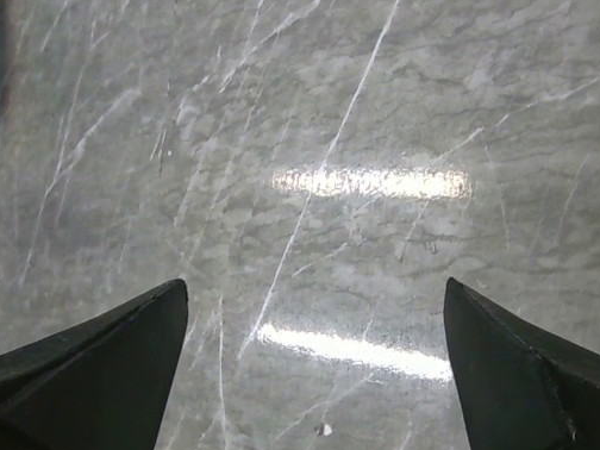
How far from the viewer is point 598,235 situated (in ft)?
0.730

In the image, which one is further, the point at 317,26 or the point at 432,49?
the point at 317,26

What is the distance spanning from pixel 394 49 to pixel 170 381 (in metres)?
0.236

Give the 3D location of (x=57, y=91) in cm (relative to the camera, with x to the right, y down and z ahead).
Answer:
(-24.0, -13.3, 48.0)

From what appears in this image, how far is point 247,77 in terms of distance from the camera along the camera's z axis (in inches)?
13.79

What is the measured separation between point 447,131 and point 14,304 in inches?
18.49

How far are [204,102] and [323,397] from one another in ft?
0.775

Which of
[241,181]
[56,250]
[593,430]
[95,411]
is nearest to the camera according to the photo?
[593,430]

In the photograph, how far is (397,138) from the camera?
0.284m

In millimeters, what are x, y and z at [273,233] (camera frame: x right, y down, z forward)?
(-18, 6, 329)

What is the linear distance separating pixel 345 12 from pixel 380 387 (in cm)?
24.1

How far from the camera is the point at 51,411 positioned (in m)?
0.080

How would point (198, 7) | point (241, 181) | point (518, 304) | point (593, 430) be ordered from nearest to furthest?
point (593, 430)
point (518, 304)
point (241, 181)
point (198, 7)

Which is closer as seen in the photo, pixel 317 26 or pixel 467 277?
pixel 467 277

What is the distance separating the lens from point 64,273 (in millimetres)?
457

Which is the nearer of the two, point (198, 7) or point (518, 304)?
point (518, 304)

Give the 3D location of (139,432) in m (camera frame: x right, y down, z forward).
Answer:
(-0.039, 0.050, 0.114)

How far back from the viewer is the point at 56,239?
0.467m

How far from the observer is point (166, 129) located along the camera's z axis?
393mm

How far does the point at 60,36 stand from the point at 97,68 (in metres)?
0.076

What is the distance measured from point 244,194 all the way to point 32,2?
0.364 metres

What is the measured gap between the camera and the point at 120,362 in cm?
10.4

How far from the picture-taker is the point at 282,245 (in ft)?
1.063
